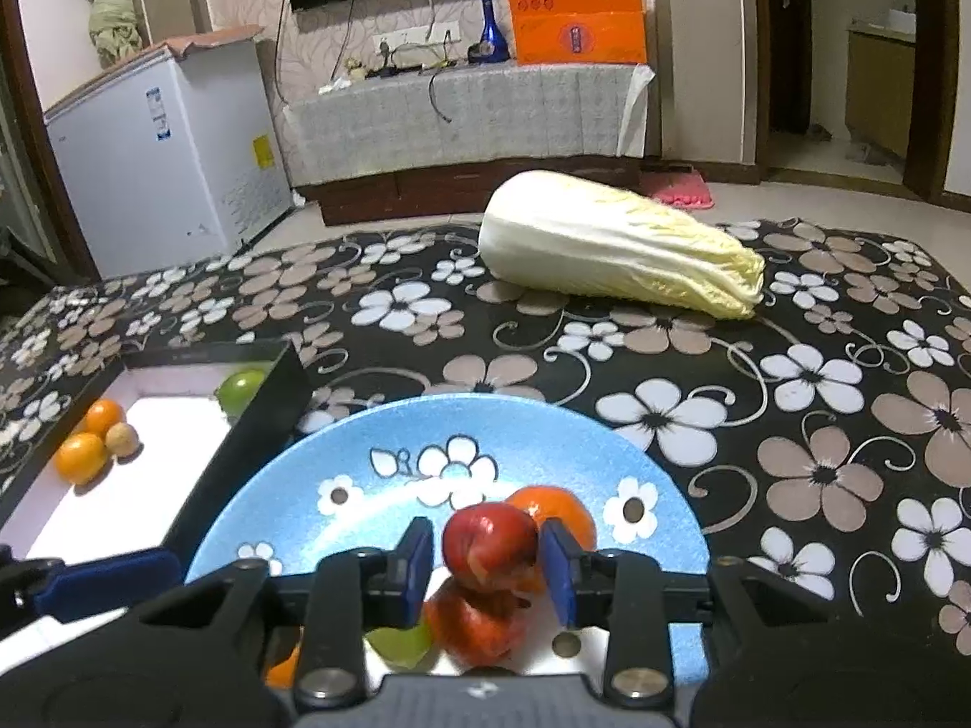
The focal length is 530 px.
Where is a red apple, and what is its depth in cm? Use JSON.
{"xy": [486, 540], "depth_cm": 13.3}
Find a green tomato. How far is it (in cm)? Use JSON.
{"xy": [399, 646], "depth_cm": 17.3}
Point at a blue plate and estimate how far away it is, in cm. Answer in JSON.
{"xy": [351, 484], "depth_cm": 25.0}
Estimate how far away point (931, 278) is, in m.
0.360
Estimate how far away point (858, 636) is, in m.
0.056
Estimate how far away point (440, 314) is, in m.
0.390
